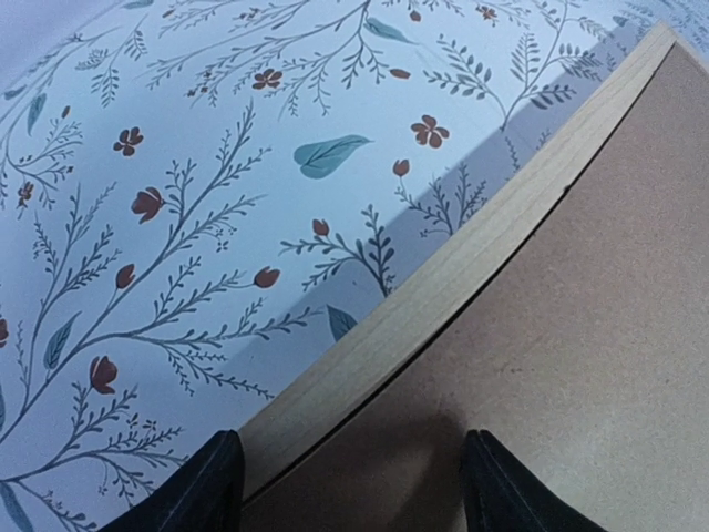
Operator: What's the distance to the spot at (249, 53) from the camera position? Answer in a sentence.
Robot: The camera is separated from the spot at (249, 53) by 6.7 in.
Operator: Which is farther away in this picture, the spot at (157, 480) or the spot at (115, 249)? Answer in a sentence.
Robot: When the spot at (157, 480) and the spot at (115, 249) are compared by camera distance, the farther is the spot at (115, 249).
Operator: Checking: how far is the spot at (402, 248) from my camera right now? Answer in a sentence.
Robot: The spot at (402, 248) lies at roughly 5.6 in from the camera.
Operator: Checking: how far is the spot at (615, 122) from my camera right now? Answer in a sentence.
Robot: Along the camera's viewing axis, the spot at (615, 122) is 5.2 in out.
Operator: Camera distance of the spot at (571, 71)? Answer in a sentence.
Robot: Relative to the camera, the spot at (571, 71) sits at a depth of 6.8 in.
